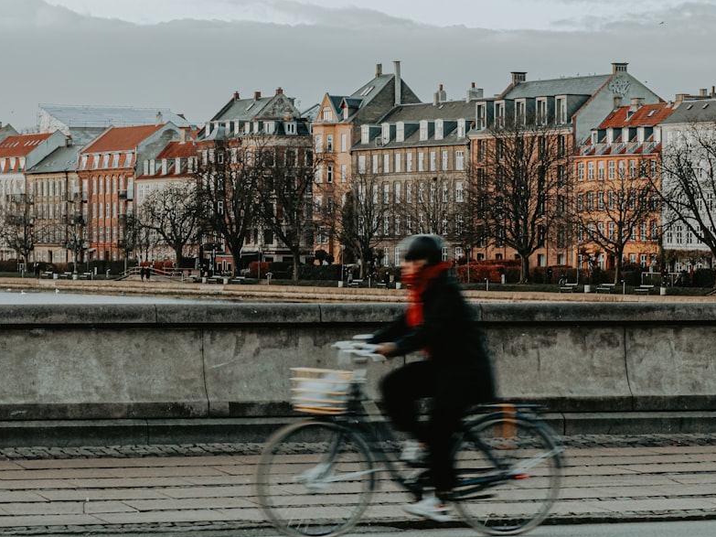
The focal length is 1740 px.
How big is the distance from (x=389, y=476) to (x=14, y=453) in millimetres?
3995

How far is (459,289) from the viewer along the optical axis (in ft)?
29.4

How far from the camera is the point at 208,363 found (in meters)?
13.1

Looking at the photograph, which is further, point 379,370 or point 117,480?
point 379,370

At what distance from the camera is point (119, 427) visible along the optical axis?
12674mm

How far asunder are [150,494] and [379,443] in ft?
6.31

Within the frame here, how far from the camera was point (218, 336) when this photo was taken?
43.2ft

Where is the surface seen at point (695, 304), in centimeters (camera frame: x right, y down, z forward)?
(266, 28, 1368)

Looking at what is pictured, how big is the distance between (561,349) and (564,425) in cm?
68

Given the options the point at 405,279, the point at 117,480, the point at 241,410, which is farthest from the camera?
the point at 241,410

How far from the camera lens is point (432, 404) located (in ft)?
29.9

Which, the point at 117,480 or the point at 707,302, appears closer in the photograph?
the point at 117,480

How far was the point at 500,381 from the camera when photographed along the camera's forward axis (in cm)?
1359

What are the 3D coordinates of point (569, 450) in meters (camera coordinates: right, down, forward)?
(1.54, 1.33, 12.65)

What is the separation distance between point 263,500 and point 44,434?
4.05 m

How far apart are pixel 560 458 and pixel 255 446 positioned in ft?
12.8

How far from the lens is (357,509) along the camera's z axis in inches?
356

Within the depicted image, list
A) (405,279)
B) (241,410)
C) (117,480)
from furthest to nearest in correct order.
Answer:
(241,410)
(117,480)
(405,279)

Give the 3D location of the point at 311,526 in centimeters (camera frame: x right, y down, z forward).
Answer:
(-24, 133, 898)

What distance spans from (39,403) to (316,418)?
4232 mm

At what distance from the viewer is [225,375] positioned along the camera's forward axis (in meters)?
13.1

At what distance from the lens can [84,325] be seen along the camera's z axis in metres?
12.9

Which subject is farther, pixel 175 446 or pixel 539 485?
pixel 175 446
